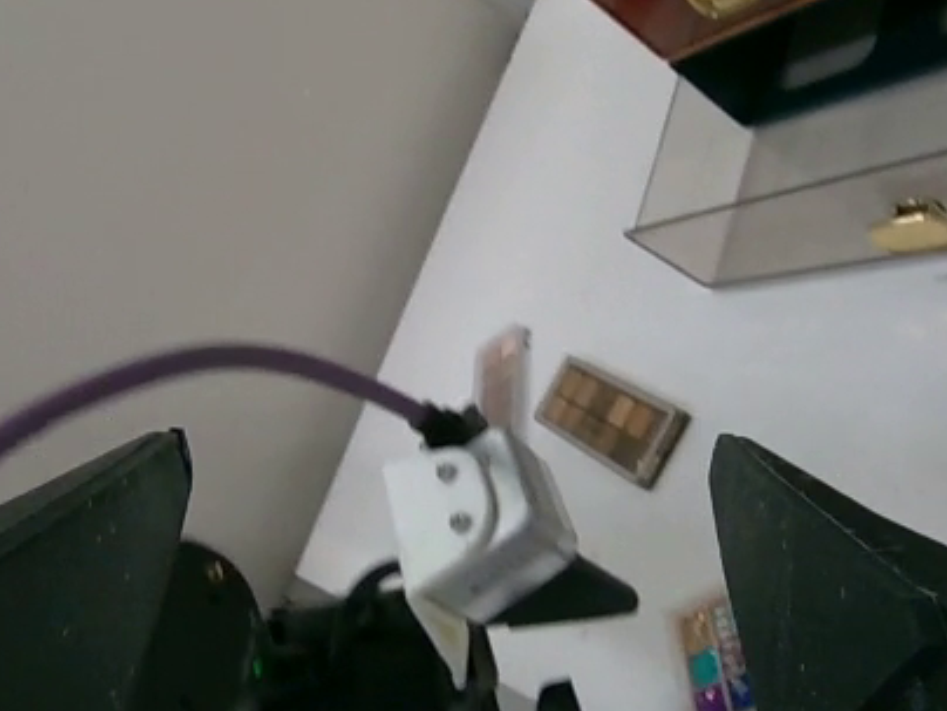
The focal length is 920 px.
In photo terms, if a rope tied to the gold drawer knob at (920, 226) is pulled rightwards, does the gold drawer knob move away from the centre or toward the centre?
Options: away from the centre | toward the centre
away from the centre
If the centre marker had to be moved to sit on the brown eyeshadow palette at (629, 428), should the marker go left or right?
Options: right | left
right
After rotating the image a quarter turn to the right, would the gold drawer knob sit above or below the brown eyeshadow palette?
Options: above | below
below
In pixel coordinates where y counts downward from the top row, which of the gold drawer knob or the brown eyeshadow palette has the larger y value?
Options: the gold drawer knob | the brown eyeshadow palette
the brown eyeshadow palette
